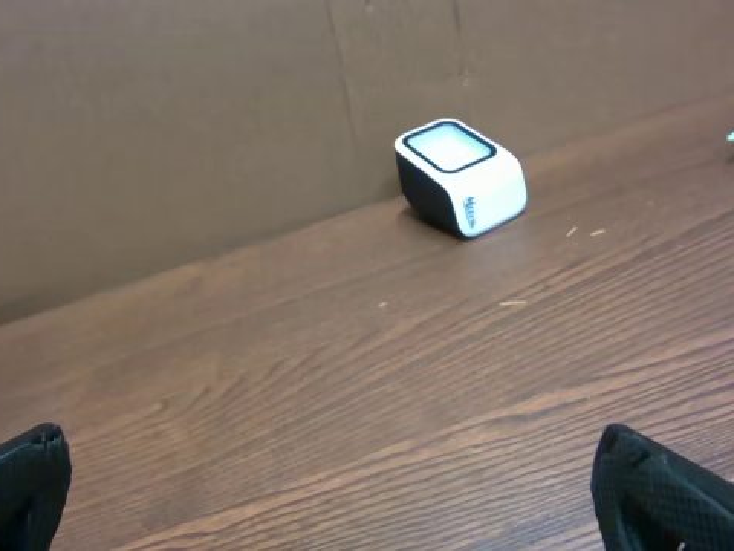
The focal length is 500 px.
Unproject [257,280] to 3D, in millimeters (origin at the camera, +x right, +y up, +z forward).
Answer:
(-119, -6, 530)

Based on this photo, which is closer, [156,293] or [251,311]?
[251,311]

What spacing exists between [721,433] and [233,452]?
281 mm

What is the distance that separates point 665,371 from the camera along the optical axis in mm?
317

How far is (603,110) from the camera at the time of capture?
0.68m

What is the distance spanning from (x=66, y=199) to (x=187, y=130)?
0.16m

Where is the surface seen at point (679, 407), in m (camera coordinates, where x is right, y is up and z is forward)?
(0.175, -0.074, 0.292)

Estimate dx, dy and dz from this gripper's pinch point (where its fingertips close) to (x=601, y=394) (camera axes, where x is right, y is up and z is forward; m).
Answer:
(0.150, -0.037, 0.216)

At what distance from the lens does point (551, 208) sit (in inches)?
20.75

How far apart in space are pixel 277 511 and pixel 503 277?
10.46 inches

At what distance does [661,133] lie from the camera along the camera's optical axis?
2.076 ft

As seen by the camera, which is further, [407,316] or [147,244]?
[147,244]

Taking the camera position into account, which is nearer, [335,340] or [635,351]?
[635,351]

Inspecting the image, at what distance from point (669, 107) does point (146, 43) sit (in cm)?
66.5

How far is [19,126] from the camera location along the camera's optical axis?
0.50 m

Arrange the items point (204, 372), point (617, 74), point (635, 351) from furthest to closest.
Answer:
point (617, 74) > point (204, 372) > point (635, 351)

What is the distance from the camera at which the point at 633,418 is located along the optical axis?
0.29m

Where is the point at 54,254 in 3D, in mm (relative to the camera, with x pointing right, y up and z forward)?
(-378, 25, 567)

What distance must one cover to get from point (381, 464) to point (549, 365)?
132 mm

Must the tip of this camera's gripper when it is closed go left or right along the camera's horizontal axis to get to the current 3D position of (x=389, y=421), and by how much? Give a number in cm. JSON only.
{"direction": "right", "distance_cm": 2.3}

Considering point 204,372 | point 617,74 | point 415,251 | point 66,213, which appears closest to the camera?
point 204,372

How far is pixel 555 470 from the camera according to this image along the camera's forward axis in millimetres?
273

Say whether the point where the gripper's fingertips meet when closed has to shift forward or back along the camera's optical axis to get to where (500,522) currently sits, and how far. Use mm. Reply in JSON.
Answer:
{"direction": "forward", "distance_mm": 158}

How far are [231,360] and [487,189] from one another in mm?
291

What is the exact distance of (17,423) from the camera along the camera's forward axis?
1.308ft

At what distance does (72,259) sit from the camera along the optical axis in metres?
0.57

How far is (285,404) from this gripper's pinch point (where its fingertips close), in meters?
0.27
